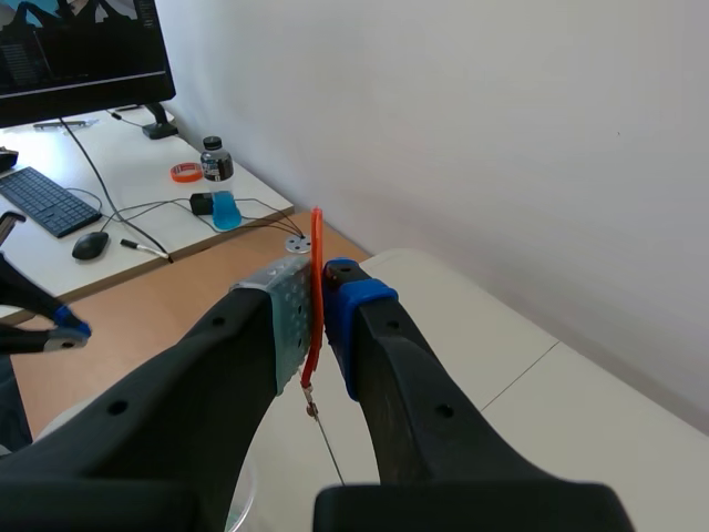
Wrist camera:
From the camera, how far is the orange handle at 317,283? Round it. ~0.12 meters
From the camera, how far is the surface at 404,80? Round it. ~0.74 meters
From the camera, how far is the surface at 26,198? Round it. ~1.11 meters
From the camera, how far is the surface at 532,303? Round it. ~0.73 meters
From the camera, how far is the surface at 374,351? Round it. ~0.09 meters
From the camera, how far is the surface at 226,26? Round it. ~1.10 meters
